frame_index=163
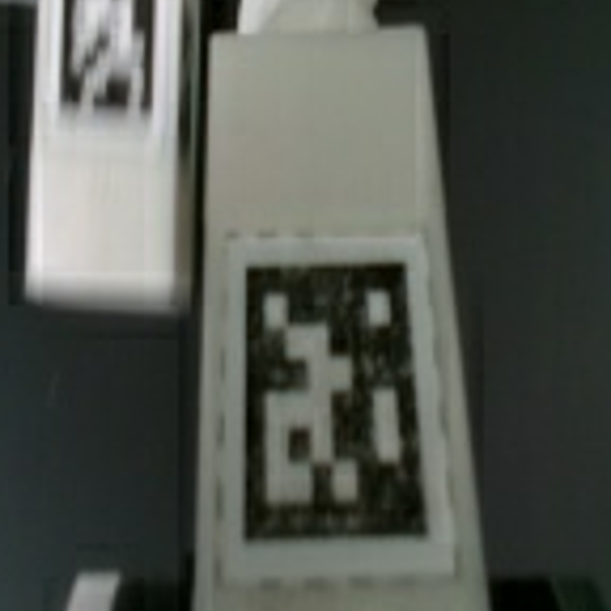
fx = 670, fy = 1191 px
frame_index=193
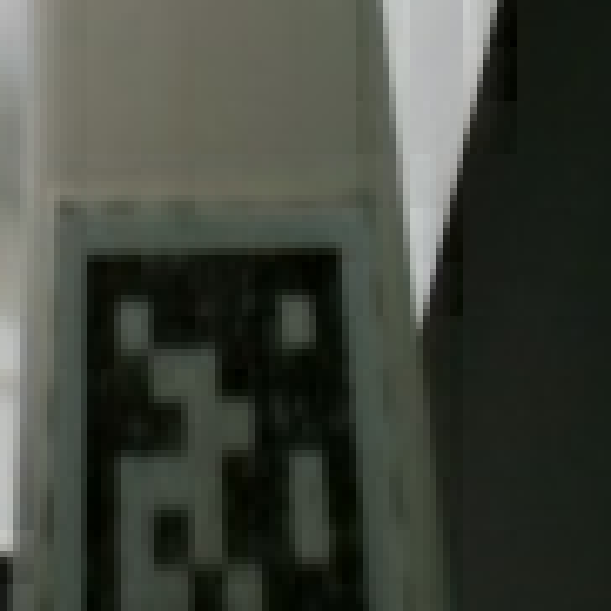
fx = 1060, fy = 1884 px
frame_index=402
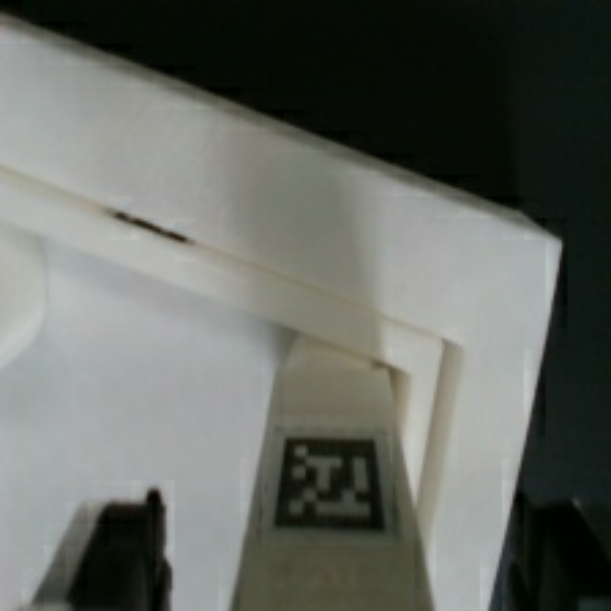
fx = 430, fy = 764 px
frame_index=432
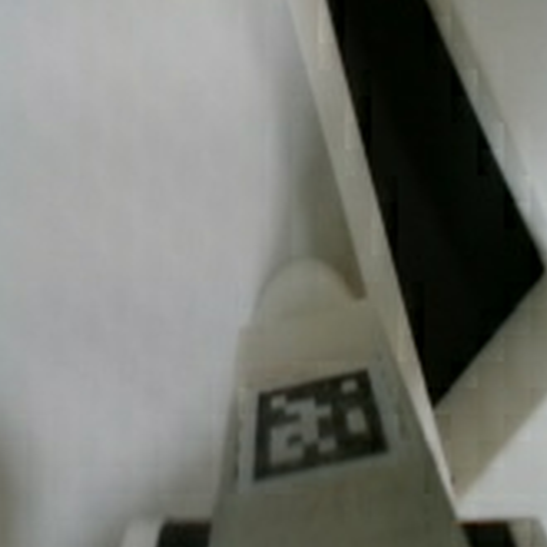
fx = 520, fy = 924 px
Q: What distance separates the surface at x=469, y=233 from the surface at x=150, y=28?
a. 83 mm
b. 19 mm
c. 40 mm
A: a
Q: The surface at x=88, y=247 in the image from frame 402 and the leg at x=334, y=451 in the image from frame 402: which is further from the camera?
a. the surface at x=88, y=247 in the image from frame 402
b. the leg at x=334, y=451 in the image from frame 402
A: a
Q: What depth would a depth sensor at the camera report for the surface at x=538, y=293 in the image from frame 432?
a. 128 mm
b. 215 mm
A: a
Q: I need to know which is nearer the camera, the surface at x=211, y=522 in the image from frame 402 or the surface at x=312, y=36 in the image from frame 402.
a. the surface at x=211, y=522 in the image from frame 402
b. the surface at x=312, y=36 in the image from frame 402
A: b
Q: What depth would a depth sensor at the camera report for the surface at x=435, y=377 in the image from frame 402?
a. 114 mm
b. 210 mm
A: a
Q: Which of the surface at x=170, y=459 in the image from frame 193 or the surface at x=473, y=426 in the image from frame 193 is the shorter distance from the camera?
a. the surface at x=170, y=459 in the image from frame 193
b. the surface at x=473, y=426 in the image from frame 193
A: a
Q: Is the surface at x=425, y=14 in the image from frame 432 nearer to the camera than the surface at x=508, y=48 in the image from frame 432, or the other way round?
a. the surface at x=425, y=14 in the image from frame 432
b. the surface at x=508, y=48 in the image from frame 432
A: b
